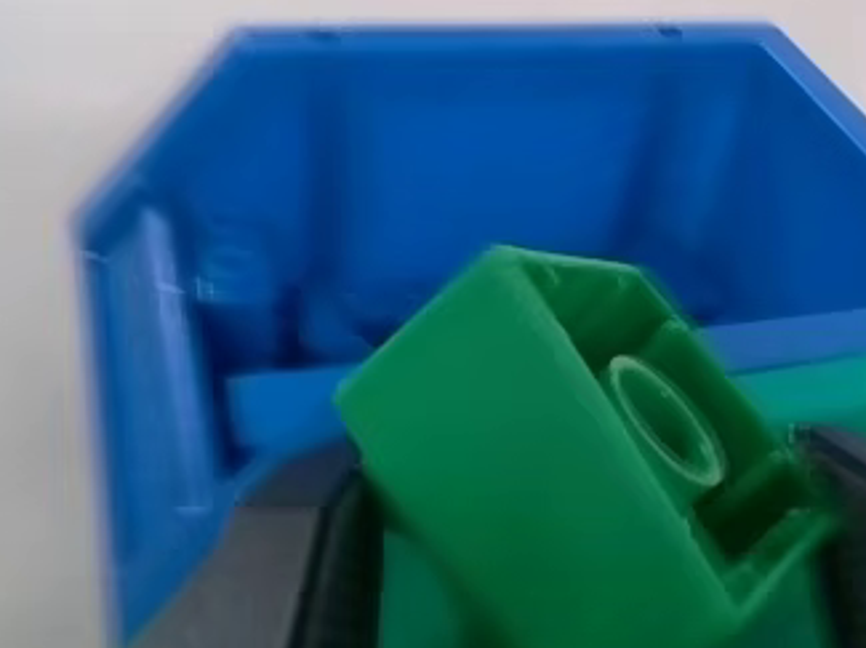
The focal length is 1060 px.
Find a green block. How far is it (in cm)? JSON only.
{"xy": [550, 430], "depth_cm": 8.1}
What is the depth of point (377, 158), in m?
0.246
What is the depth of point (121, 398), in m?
0.201
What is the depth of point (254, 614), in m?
0.069
